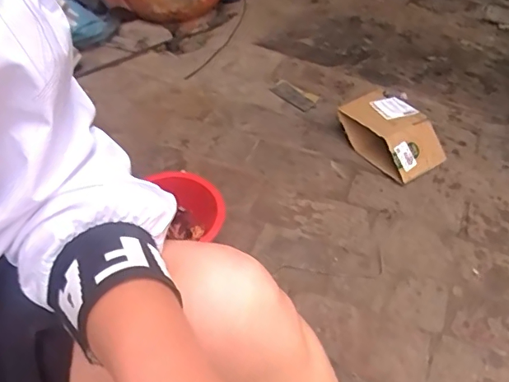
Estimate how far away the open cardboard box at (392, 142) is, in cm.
109.9
